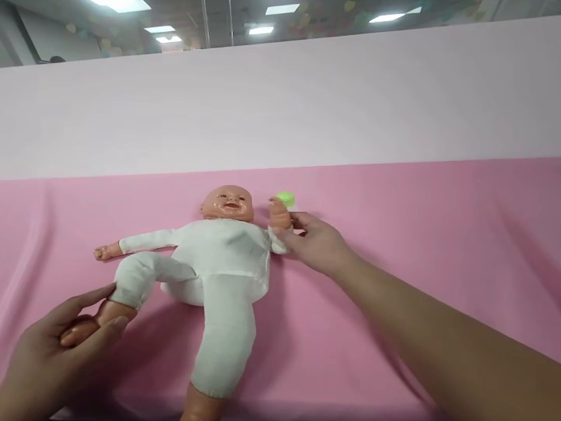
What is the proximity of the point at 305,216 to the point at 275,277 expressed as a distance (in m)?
0.142

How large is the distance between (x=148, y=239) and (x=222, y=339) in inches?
11.04

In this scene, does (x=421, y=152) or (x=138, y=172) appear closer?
(x=138, y=172)

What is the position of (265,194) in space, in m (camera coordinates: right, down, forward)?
(-0.047, -0.062, 0.716)

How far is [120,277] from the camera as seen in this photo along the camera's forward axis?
281mm

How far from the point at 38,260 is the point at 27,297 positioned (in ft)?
0.371

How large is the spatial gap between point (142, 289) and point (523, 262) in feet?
1.985

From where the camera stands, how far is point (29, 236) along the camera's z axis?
0.472 m

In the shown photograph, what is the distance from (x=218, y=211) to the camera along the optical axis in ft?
1.505

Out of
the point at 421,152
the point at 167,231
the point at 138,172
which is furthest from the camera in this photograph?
the point at 421,152

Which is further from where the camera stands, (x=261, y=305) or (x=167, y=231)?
(x=167, y=231)

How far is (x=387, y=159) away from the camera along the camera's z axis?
1333 millimetres

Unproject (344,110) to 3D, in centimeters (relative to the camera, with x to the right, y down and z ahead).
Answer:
(28.2, -61.6, 120.2)

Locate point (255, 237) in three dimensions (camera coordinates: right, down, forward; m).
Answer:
(-0.047, 0.063, 0.445)

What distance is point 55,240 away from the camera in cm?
48.2

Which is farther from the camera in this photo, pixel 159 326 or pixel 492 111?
pixel 492 111

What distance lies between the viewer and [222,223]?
0.451 metres

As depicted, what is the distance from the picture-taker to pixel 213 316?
28.9 centimetres

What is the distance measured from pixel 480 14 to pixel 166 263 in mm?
2634

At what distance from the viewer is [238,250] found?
0.401 metres

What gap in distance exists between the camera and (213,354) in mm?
263

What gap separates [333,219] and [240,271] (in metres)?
0.315

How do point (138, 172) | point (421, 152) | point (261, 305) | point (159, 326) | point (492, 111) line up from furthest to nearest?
point (492, 111), point (421, 152), point (138, 172), point (261, 305), point (159, 326)
